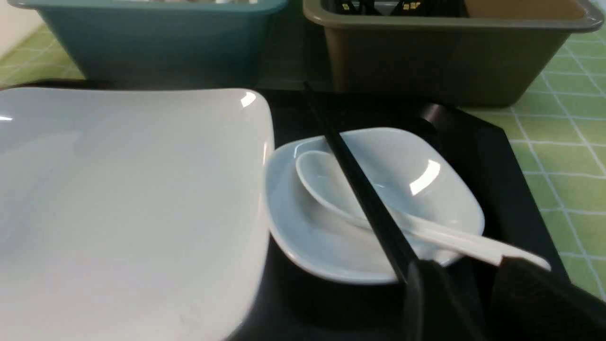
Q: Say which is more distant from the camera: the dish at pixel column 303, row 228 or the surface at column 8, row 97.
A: The surface at column 8, row 97 is farther.
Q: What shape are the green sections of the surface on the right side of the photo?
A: Squares in a grid
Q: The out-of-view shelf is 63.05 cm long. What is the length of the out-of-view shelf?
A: 63.05 cm
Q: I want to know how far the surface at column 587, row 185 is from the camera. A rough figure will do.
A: I'd say 0.33 m.
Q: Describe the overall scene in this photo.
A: A large white dish-like item and a smaller white dish holding a white spoon sit on a black surface. A long, thin black object lies across the smaller dish. Behind them are a teal bin and a brown bin, with a green grid-patterned surface around the edges.
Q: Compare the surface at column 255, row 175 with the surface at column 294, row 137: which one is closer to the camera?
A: Pretty sure it's the surface at column 255, row 175.
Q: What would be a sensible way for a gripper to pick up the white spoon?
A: Grip it gently by the handle
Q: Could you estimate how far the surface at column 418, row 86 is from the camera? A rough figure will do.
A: The camera is 0.38 m from the surface at column 418, row 86.
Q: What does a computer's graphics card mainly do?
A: It processes and produces the images shown on the screen.
